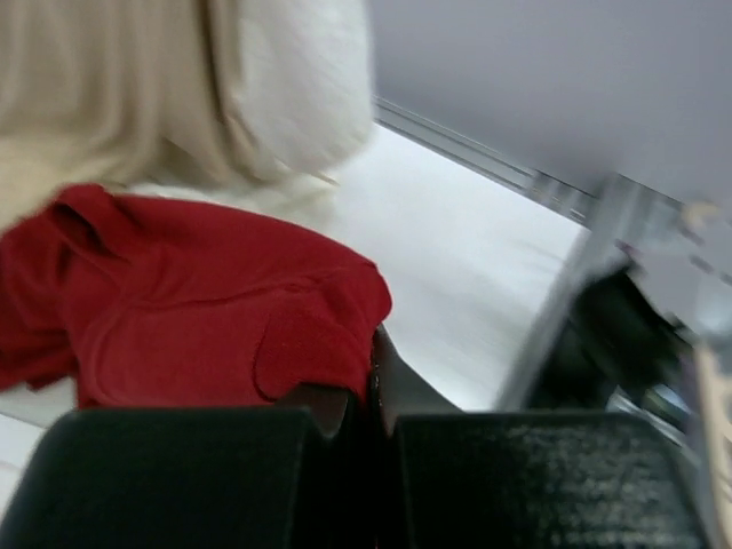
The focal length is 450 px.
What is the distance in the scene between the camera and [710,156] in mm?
505

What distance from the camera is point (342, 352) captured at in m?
0.111

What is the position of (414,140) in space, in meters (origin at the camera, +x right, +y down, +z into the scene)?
(0.061, -0.189, 0.610)

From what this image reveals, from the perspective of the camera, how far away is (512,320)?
449mm

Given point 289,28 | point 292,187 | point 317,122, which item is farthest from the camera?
point 292,187

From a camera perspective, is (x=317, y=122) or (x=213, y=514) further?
(x=317, y=122)

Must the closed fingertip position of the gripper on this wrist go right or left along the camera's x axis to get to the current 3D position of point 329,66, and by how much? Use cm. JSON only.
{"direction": "left", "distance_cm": 2.9}

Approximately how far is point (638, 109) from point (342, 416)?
1.907 ft

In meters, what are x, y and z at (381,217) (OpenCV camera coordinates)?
(0.013, -0.069, 0.511)

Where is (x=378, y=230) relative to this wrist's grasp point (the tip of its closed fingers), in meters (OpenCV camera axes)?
(0.011, -0.071, 0.350)

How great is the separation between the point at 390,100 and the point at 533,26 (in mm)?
226

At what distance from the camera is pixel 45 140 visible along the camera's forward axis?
489mm

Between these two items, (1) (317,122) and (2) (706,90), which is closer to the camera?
(1) (317,122)

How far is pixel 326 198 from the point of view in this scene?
518mm

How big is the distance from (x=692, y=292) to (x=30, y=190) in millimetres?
616

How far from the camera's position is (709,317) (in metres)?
0.261

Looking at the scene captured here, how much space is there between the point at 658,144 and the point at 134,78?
568 millimetres

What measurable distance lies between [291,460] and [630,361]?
0.320m

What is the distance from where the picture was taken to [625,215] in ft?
1.769

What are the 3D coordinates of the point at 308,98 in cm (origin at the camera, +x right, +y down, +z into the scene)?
(-5.0, -14.7, 36.5)

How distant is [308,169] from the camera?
42.1 centimetres

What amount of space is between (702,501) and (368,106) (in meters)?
0.421

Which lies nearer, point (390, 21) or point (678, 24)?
point (678, 24)

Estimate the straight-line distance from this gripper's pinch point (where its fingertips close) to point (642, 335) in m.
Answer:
0.227

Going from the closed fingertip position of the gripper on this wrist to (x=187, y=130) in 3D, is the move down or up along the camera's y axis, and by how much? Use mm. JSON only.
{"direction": "up", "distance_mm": 152}

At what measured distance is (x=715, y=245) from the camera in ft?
0.833

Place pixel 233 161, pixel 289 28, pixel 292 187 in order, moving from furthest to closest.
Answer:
pixel 292 187 → pixel 233 161 → pixel 289 28
